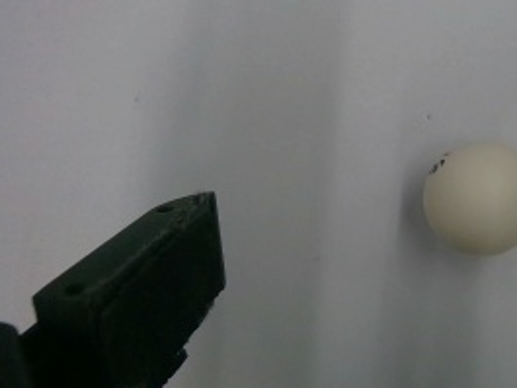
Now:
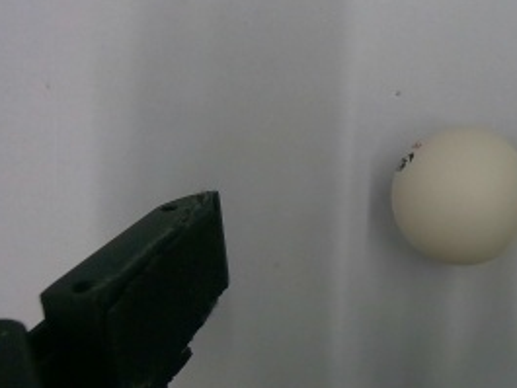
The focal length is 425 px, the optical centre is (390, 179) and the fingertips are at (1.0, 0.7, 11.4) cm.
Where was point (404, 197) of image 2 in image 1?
[434, 194]
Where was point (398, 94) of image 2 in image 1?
[429, 118]
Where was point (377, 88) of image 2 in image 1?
[410, 113]
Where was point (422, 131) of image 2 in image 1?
[450, 146]
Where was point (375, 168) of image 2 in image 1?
[407, 176]
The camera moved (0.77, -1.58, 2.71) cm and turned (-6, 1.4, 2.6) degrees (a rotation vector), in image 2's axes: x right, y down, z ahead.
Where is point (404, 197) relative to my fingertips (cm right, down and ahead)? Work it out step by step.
In image 1: (434, 194)
Lens distortion: small
With the camera's turn undone = (434, 194) rotated by (6, -1.4, -2.6) degrees = (423, 148)
Disparity in y = 148 - 197 = -49 px
Pixels from centre = 148 - 179 = -31 px
Depth = (focal length * move down - pixels from centre * move ahead) / disparity = (425 * (-1.58) - (-31) * 2.71) / (-49) = (-671.5 - (-84.01)) / (-49) = -587.49 / (-49) = 12.0 cm
Right of the camera = (x - centre x) * depth / focal length = (404 - 390) * 12.0 / 425 = 0.4 cm
Down from the camera = (y - centre y) * depth / focal length = (197 - 179) * 12.0 / 425 = 0.5 cm
Offset = (right, down, depth) - fingertips = (0.4, 0.5, 12.0) - (1.0, 0.7, 11.4) = (-0.6, -0.2, 0.6) cm
If I closed now, would that point be between the fingertips? maybe
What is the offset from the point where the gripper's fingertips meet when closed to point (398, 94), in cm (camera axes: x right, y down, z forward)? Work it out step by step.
In image 1: (429, 118)
Lens distortion: small
With the camera's turn undone = (429, 118) rotated by (6, -1.4, -2.6) degrees = (415, 70)
Disparity in y = 70 - 94 = -24 px
Pixels from centre = 70 - 179 = -109 px
Depth = (focal length * move down - pixels from centre * move ahead) / disparity = (425 * (-1.58) - (-109) * 2.71) / (-24) = (-671.5 - (-295.39)) / (-24) = -376.11 / (-24) = 15.7 cm
Right of the camera = (x - centre x) * depth / focal length = (398 - 390) * 15.7 / 425 = 0.3 cm
Down from the camera = (y - centre y) * depth / focal length = (94 - 179) * 15.7 / 425 = -3.1 cm
Offset = (right, down, depth) - fingertips = (0.3, -3.1, 15.7) - (1.0, 0.7, 11.4) = (-0.7, -3.8, 4.3) cm
If I closed now, would that point be between the fingertips? no
